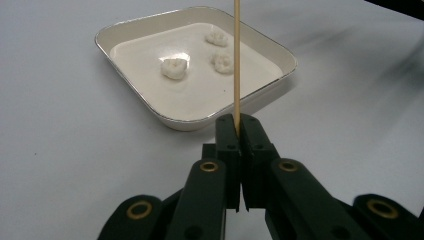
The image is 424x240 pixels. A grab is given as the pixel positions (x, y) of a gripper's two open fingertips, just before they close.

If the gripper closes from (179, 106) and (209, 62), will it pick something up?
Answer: No

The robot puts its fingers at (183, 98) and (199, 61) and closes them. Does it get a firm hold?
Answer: No

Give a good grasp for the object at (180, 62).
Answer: [[149, 74], [199, 74]]

